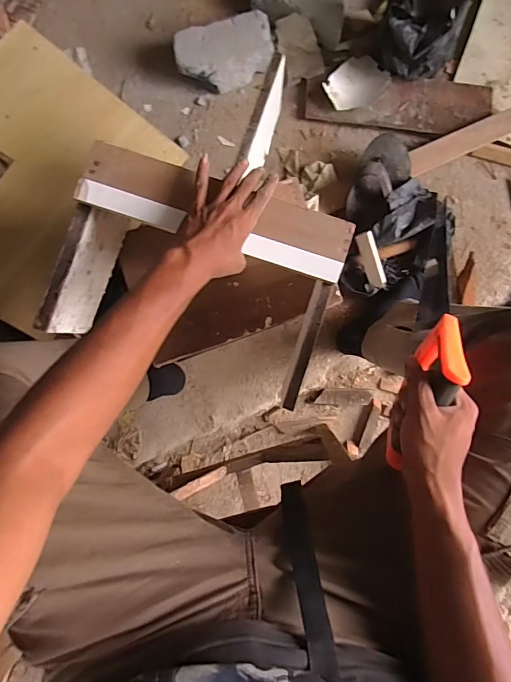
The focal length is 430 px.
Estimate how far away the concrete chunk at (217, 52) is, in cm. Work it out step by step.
Edges: (177, 69), (273, 43)
Physical size ≈ 21.3 cm
Size in the image = √((273 − 177)² + (69 − 43)²) = 99 px
Depth = focal length × physical size ÷ size in the image = 430 × 21.3 ÷ 99 = 92.5 cm
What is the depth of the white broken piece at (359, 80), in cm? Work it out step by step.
Edges: (331, 105), (378, 66)
Physical size ≈ 13.3 cm
Size in the image = √((378 − 331)² + (105 − 66)²) = 61 px
Depth = focal length × physical size ÷ size in the image = 430 × 13.3 ÷ 61 = 93.8 cm
